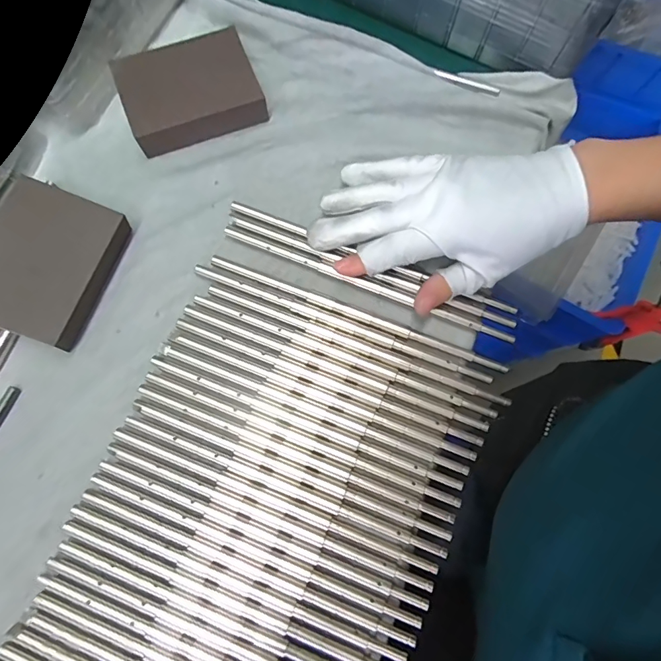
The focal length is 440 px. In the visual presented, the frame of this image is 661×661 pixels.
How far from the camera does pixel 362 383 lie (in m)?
0.288

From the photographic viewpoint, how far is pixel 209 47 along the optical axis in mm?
327

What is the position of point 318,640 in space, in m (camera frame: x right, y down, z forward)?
(-0.007, 0.178, 0.252)

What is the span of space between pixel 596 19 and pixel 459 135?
0.105 meters

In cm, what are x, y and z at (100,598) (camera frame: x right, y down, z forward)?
(-13.4, 15.6, 25.5)

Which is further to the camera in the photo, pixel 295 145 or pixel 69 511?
pixel 295 145

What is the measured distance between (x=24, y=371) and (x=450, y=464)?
0.286m

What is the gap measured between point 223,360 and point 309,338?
58 millimetres

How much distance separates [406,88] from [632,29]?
0.962 meters

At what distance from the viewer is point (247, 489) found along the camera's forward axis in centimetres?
27.1

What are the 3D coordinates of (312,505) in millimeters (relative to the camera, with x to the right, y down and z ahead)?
(-11, 107, 269)

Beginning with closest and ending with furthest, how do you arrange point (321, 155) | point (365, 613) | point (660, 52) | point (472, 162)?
1. point (365, 613)
2. point (472, 162)
3. point (321, 155)
4. point (660, 52)

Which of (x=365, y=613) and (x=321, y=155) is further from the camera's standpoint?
(x=321, y=155)

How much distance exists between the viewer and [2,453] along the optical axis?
277 millimetres

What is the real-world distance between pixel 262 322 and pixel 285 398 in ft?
0.176

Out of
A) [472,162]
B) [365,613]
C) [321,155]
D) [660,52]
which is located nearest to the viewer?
[365,613]

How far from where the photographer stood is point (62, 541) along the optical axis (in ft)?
0.858

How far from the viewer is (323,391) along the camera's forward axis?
0.286m

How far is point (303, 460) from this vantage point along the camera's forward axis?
275mm

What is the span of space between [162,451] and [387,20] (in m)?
0.372

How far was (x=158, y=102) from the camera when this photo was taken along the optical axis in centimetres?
31.5

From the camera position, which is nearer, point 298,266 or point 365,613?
point 365,613

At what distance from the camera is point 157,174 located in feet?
1.067
